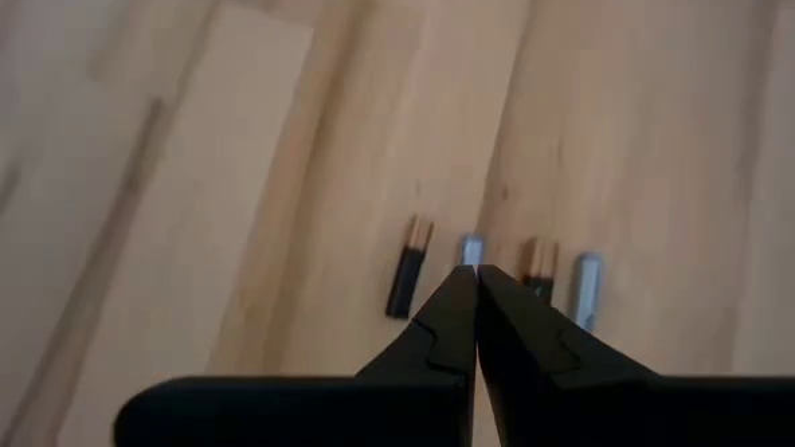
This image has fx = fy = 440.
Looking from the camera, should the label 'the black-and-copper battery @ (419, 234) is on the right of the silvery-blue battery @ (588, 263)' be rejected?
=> Yes.
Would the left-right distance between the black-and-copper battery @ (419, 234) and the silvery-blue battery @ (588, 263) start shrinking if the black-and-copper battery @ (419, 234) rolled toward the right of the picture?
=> Yes.
